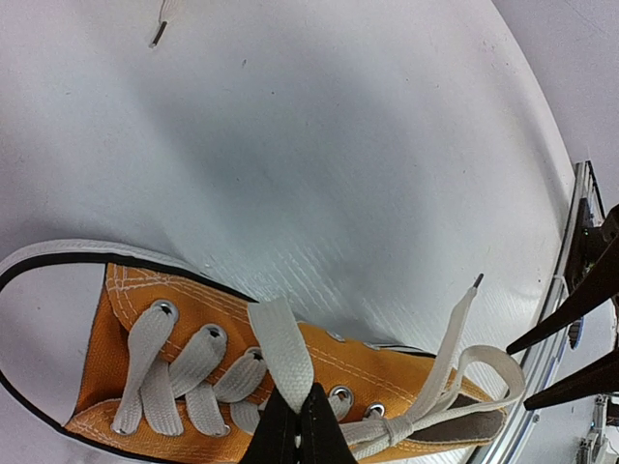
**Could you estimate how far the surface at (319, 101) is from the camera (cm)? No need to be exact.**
It's about 19 centimetres away.

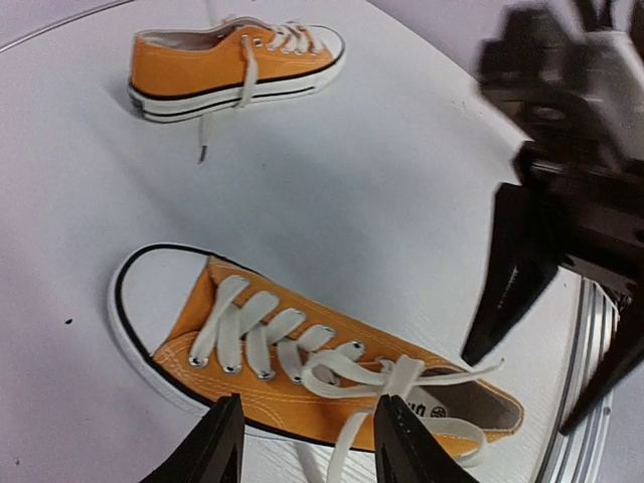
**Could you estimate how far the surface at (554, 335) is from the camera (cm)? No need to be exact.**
It's about 30 centimetres away.

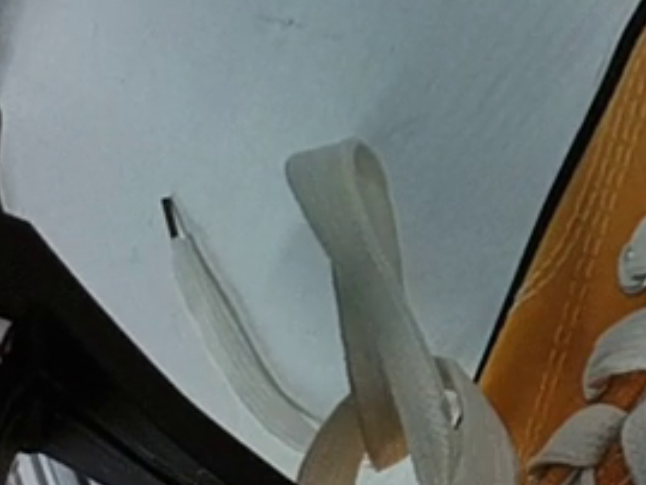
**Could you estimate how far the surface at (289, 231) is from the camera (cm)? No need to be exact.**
It's about 24 centimetres away.

